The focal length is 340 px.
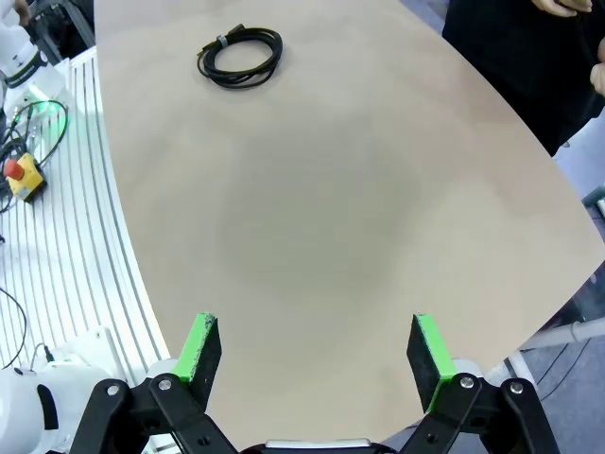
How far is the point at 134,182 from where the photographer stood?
0.43 metres

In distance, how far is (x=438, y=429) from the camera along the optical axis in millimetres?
75

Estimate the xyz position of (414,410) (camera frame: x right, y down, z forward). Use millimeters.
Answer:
(121, 189, 324)

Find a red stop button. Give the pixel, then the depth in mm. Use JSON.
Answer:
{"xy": [21, 175], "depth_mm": 551}

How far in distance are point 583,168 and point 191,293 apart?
2.03 metres

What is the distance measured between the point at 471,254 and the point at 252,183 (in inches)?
11.16

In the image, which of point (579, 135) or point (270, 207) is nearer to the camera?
point (270, 207)

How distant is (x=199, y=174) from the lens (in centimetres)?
42.9

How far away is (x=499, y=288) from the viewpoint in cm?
36.4

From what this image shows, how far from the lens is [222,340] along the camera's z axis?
0.36m

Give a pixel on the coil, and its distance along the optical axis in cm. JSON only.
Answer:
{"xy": [227, 41], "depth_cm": 50.8}

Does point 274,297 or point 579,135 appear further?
point 579,135

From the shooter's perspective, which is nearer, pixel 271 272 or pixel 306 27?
pixel 271 272

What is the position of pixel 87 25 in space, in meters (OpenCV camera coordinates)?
(-1.246, -1.219, 1.424)

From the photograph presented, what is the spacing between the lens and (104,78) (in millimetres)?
516

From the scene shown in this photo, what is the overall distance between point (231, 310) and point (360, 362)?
153 millimetres

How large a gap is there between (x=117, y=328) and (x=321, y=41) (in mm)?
594

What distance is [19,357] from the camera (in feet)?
1.59

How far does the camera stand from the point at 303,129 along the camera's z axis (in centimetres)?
44.7
